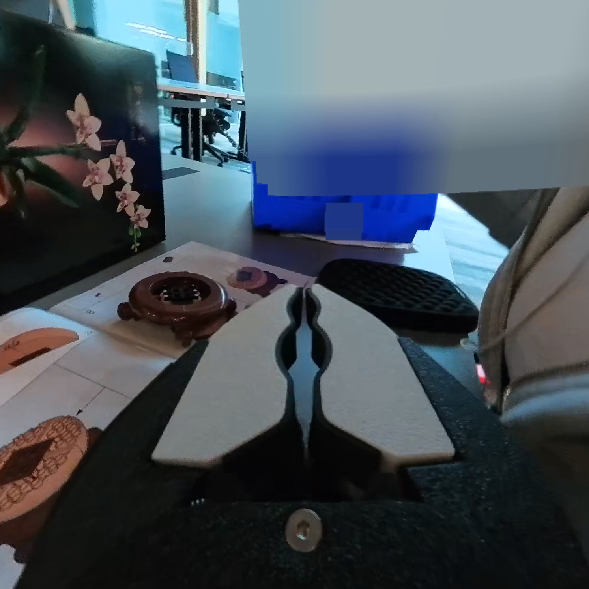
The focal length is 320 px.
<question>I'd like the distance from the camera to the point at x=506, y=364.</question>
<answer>roughly 22.5 cm</answer>
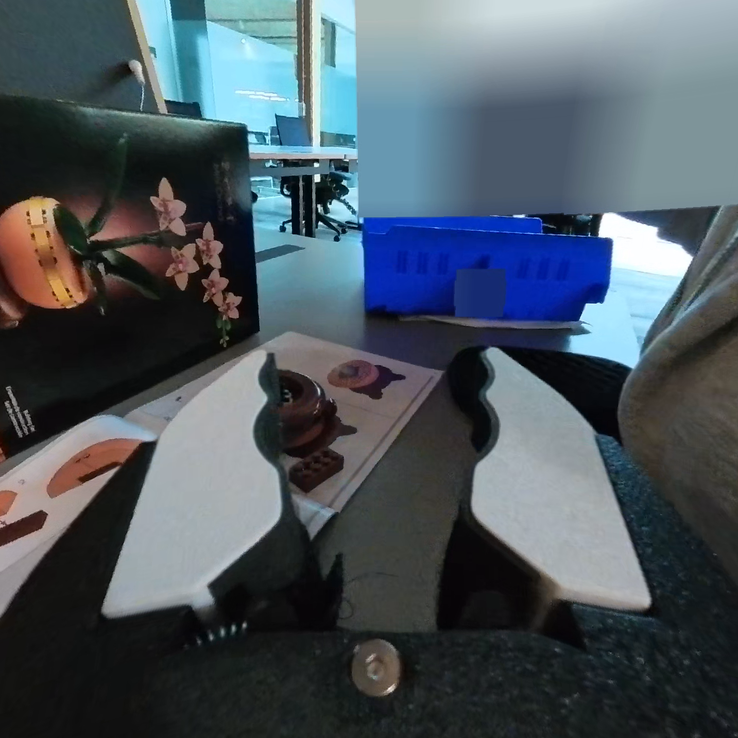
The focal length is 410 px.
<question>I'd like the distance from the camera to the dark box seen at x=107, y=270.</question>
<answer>roughly 27.7 cm</answer>
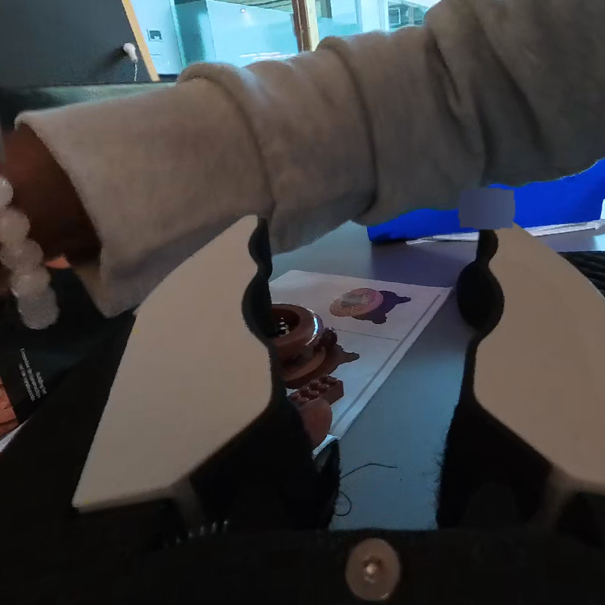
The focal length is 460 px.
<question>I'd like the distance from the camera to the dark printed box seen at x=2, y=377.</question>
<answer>roughly 30.5 cm</answer>
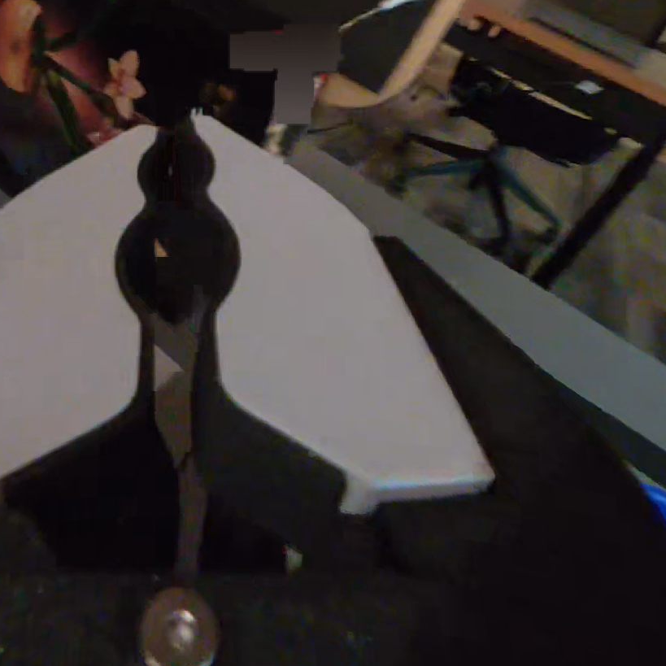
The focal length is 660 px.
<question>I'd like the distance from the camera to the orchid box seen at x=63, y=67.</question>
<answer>roughly 35.0 cm</answer>
